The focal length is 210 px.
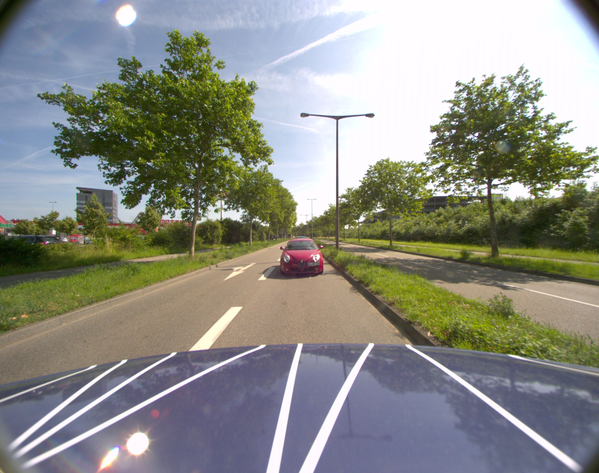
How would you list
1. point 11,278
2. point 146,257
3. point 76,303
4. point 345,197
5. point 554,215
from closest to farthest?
1. point 76,303
2. point 11,278
3. point 146,257
4. point 554,215
5. point 345,197

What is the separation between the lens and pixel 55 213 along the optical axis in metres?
32.7

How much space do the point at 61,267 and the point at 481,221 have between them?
40399mm

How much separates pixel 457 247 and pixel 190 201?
2774 cm

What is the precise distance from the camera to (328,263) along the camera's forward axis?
1224cm

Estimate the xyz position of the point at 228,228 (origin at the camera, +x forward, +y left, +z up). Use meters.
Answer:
(38.83, 13.35, 1.80)

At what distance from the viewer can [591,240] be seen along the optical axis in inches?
640

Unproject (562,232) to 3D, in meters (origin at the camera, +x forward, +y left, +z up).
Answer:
(18.09, -22.51, 0.58)

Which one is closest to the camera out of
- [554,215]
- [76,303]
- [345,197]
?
[76,303]

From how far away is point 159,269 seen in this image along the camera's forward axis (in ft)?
28.0

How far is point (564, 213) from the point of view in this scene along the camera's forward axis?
19.2 m

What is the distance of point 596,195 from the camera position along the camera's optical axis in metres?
19.2

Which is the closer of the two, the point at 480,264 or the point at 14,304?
the point at 14,304

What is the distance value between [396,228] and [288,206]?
93.4ft

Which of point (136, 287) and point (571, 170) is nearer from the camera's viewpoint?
point (136, 287)

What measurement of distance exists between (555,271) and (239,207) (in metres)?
24.5

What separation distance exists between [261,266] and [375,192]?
20.0m

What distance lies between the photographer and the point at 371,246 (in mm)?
29239

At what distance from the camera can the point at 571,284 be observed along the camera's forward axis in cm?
744

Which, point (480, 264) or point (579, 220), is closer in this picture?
point (480, 264)

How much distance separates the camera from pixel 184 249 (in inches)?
939

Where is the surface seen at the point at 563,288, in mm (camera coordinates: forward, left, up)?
(6936, -8673, -1648)

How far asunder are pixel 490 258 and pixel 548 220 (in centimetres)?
1587
